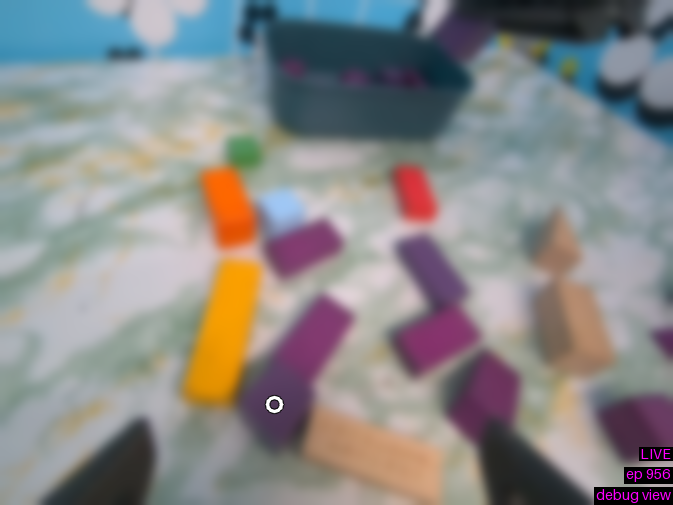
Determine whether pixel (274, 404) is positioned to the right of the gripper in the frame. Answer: no
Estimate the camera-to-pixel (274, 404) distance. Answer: The camera is 17.7 centimetres from pixel (274, 404).
